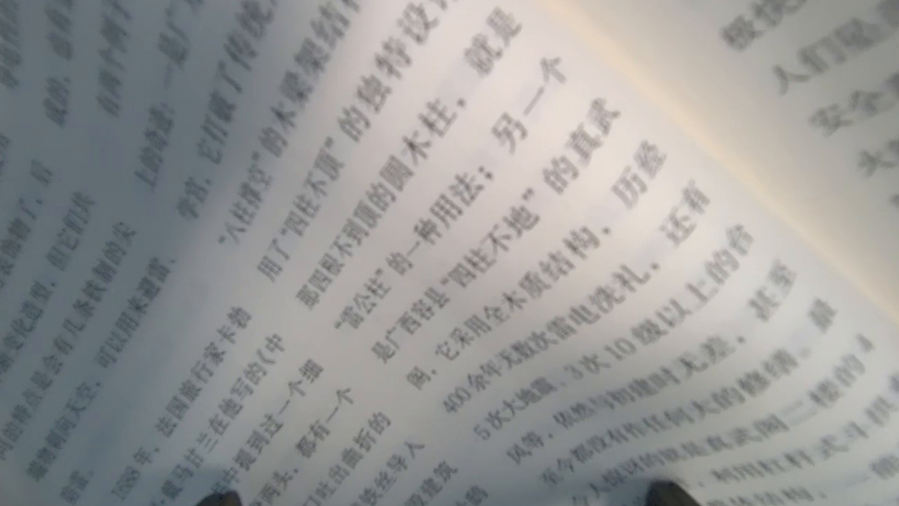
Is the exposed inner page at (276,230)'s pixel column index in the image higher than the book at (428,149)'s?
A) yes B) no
B
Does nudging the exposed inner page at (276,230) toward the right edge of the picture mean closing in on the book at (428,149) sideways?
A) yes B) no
A
